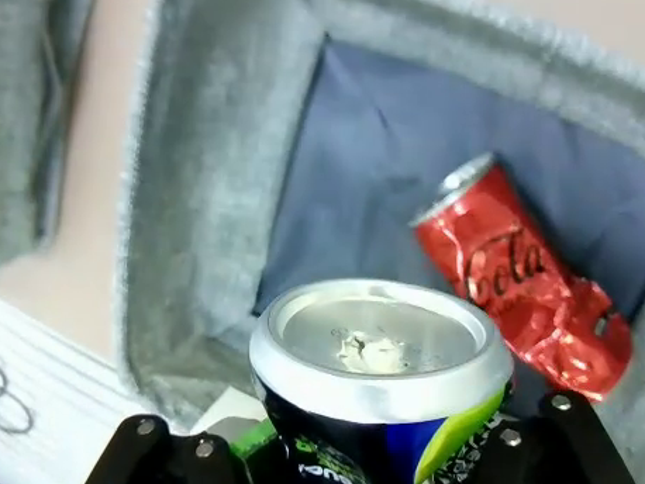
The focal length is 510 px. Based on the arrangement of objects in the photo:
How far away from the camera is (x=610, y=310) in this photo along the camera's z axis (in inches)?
8.12

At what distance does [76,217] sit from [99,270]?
0.127ft

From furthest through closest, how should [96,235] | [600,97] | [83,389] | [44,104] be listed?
[83,389]
[96,235]
[44,104]
[600,97]

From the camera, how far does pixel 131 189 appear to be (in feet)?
0.621

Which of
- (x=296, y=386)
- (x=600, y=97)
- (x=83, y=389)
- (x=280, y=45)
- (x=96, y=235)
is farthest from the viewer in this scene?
(x=83, y=389)

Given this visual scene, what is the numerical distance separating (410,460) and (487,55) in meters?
0.168

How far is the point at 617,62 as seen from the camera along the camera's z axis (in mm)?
119

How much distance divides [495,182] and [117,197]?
21.9 centimetres

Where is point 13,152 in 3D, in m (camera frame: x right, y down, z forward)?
(-0.175, -0.052, 0.250)

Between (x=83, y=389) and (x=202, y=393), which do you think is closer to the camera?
(x=202, y=393)

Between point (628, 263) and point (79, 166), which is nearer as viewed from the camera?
point (628, 263)

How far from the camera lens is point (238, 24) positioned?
0.202 meters

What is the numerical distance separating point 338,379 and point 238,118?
0.160m

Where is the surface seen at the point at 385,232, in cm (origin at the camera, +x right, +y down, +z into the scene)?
(3.2, -0.5, 25.9)

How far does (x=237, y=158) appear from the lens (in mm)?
245

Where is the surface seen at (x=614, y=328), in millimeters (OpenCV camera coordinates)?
(134, 39, 206)

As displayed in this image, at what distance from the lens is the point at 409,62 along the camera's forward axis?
22.9 centimetres

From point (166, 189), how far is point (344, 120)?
0.091m

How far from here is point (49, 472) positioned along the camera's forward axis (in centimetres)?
58.8

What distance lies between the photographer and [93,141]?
29.2 centimetres

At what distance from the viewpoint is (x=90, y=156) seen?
0.968 ft

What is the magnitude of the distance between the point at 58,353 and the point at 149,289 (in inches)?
13.28

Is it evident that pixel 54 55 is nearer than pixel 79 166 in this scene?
Yes
